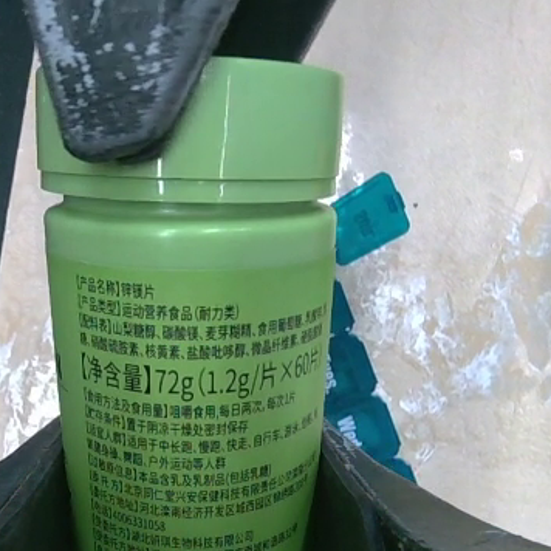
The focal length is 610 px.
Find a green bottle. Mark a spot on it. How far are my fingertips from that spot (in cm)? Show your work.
Where the fingertips would meet: at (193, 426), depth: about 14.9 cm
Green bottle: at (192, 257), depth: about 8.5 cm
Ahead = object depth - fingertip depth = 8.5 - 14.9 = -6.4 cm
Right of the fingertips: about 0.0 cm
Down from the fingertips: about -3.1 cm
Total distance = sqrt(ahead^2 + right^2 + down^2) = sqrt((-6.4)^2 + 0.0^2 + (-3.1)^2) = 7.1 cm
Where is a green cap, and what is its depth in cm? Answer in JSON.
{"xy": [257, 138], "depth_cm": 8.2}
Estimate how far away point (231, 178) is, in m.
0.082
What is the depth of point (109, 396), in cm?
9.5
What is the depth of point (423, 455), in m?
0.285
